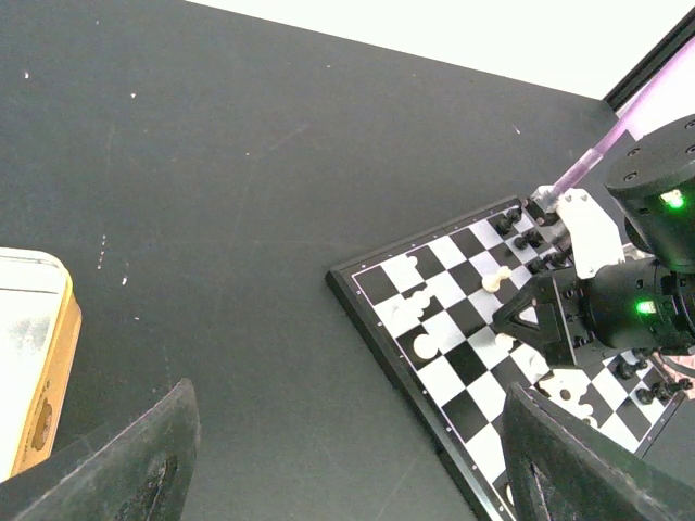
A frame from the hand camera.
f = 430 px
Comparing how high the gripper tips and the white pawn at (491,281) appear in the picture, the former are lower.
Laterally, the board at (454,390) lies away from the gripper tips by 8 centimetres right.
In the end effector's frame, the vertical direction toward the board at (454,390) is down.
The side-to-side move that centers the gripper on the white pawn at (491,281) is 13 centimetres right.
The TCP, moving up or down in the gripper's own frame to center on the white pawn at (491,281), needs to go 12 centimetres down.
